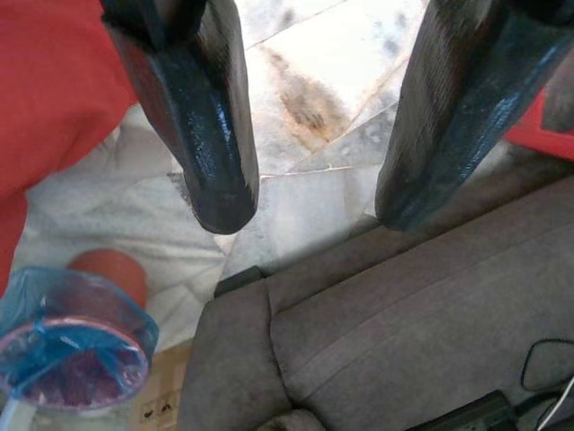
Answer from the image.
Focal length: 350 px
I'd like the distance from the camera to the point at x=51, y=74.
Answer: 42.8 centimetres
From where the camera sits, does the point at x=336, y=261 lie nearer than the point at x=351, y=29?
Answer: No
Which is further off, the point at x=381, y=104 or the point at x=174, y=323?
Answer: The point at x=174, y=323
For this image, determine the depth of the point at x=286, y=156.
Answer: 82.1 centimetres
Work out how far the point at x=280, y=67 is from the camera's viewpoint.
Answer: 72.0 centimetres
